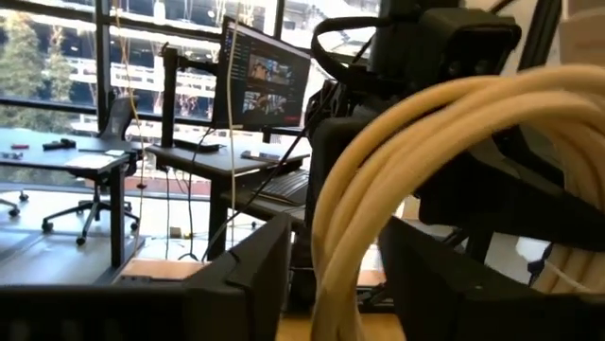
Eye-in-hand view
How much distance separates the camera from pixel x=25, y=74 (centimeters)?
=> 272.2 centimeters
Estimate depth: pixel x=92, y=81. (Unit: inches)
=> 111.4 inches
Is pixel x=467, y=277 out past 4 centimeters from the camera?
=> yes
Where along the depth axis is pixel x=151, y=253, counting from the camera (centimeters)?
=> 213.7 centimeters
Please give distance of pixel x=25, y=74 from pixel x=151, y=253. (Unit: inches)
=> 83.4 inches
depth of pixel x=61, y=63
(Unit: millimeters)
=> 2754 millimeters
